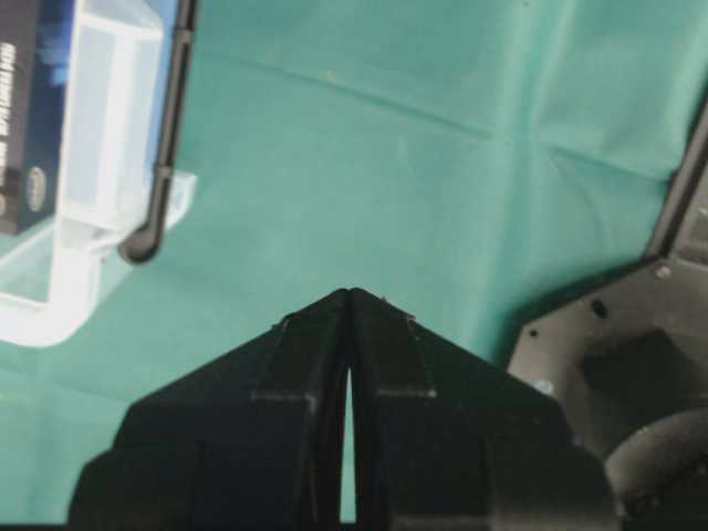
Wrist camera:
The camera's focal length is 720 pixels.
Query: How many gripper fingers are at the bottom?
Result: There are two gripper fingers at the bottom.
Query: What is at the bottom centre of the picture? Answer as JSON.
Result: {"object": "black gripper fingers"}
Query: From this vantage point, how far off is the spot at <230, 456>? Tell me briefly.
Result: That's 7.9 centimetres.
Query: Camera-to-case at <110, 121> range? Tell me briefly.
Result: Somewhere near 25.2 centimetres.
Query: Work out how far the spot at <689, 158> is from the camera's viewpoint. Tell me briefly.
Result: Estimated at 38.2 centimetres.
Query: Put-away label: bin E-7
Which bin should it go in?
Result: It should go in bin E-7.
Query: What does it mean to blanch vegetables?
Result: Boil briefly, then chill in ice water.
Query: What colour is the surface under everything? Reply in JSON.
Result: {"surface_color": "green"}
